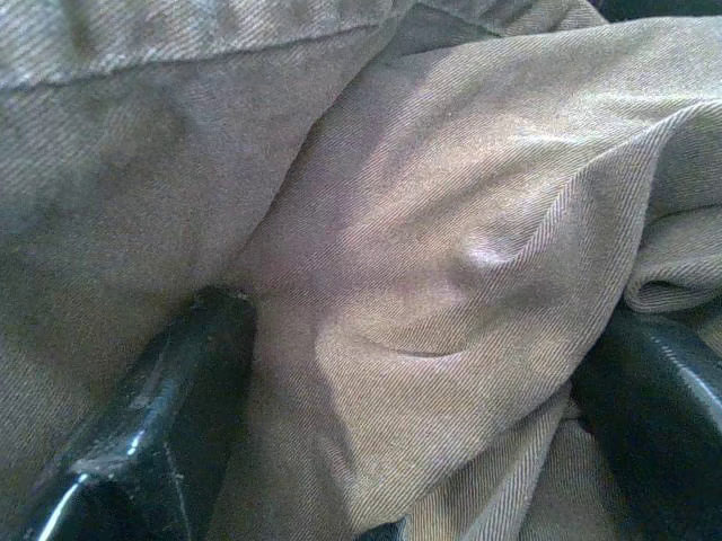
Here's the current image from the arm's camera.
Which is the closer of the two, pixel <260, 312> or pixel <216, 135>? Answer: Pixel <216, 135>, it seems.
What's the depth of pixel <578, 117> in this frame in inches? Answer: Roughly 3.4 inches.
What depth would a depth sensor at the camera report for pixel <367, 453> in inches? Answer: 3.1 inches, roughly.
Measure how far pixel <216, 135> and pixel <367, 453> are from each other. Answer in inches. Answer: Best guess: 2.3 inches.
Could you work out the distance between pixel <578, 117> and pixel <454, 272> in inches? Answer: It comes to 1.5 inches.
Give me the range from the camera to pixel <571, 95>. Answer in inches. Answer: Roughly 3.6 inches from the viewpoint.
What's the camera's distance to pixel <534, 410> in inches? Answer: Roughly 3.1 inches from the viewpoint.
